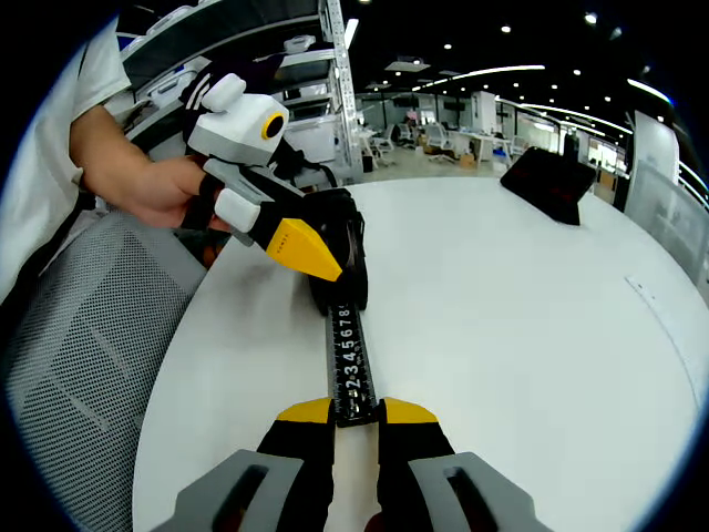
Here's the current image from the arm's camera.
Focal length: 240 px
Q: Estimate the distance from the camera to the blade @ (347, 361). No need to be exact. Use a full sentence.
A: Seen from the camera, the blade @ (347, 361) lies at a depth of 14 cm.
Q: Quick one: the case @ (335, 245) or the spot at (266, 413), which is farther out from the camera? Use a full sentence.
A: Comparing how far the spot at (266, 413) and the case @ (335, 245) are from the camera, the farther is the case @ (335, 245).
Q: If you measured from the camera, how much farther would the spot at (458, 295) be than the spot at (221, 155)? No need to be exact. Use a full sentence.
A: The front-to-back separation from the spot at (221, 155) back to the spot at (458, 295) is 5 cm.
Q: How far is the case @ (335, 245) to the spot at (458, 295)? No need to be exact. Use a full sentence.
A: The distance from the case @ (335, 245) to the spot at (458, 295) is 11 cm.
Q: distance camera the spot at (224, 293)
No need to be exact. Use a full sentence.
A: Relative to the camera, the spot at (224, 293) sits at a depth of 23 cm.
